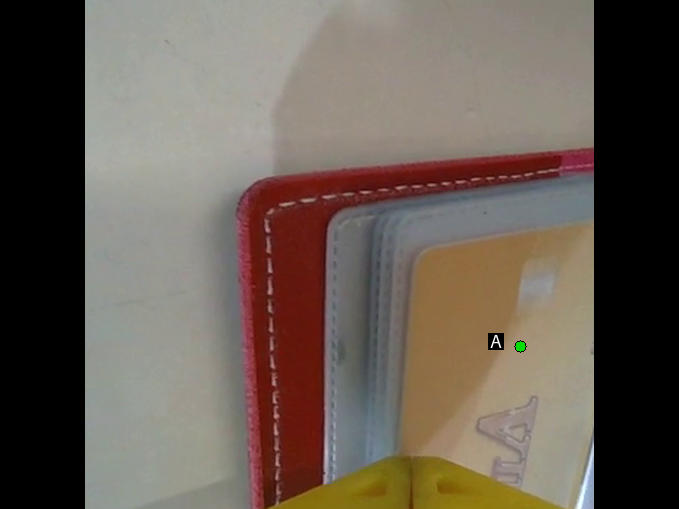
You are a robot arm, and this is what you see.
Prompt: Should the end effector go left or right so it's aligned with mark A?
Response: right

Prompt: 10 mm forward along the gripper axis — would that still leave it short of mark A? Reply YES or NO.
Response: YES

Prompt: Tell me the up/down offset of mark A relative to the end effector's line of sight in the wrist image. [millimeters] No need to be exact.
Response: up 11 mm

